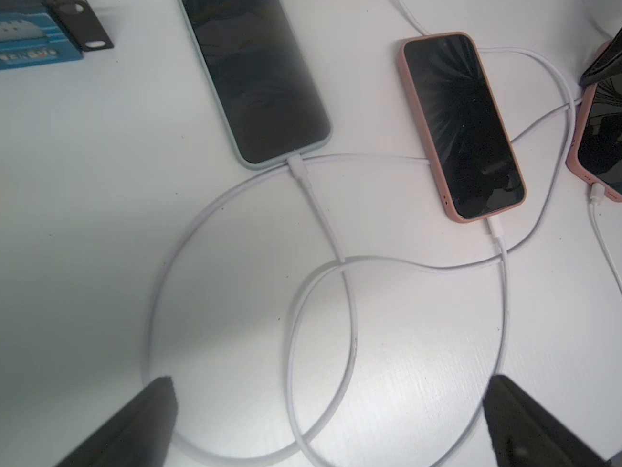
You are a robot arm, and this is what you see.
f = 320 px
From one end to the other, the pink-cased black smartphone located at (452, 102) is roughly fifteen centimetres.
As the crow flies, the small display located at (251, 56) to the pink-cased black smartphone located at (452, 102) is sixteen centimetres.
